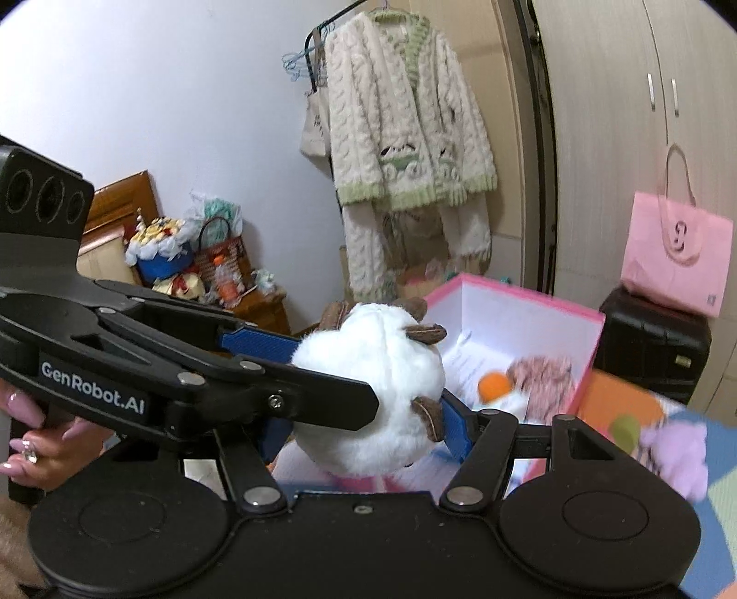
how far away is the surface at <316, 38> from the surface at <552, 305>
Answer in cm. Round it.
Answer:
roughly 138 cm
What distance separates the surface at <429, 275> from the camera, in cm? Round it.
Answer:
roughly 126 cm
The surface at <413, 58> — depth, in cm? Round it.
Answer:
roughly 82 cm
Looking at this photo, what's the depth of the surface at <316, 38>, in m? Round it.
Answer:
roughly 1.04 m
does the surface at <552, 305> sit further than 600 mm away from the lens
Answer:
no
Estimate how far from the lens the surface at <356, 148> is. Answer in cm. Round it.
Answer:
roughly 84 cm
